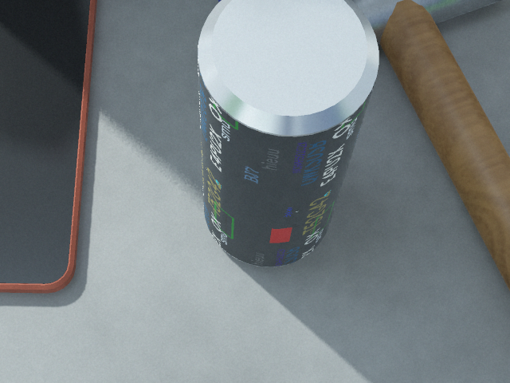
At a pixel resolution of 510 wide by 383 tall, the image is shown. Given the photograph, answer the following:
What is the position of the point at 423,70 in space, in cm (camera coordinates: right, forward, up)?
(7.0, 40.0, 5.0)

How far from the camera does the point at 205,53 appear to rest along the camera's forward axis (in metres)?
0.28

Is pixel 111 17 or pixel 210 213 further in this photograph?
pixel 111 17

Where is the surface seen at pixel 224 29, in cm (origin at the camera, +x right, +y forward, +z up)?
(-0.9, 27.7, 4.7)

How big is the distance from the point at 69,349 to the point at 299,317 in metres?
0.09

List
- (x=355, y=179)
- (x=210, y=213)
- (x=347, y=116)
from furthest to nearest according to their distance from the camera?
1. (x=355, y=179)
2. (x=210, y=213)
3. (x=347, y=116)

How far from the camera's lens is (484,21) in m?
0.44

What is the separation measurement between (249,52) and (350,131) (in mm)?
39

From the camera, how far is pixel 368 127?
1.366ft

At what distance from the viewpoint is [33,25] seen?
0.42m

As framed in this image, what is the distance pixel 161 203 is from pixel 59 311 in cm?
6.1

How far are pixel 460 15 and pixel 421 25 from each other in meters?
0.04

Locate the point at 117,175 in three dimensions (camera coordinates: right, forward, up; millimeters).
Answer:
(-58, 404, 7)

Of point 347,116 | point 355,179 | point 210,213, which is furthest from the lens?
point 355,179

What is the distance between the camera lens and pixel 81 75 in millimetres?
411

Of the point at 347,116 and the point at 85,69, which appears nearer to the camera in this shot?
the point at 347,116

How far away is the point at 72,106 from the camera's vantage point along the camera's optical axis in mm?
406

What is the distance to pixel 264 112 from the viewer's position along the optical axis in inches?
10.56

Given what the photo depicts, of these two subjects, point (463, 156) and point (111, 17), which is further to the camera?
point (111, 17)

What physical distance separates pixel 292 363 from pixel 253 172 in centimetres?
10.8

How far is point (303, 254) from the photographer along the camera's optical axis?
38.4cm

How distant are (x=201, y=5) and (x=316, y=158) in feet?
0.56

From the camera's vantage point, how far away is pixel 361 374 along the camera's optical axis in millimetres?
377
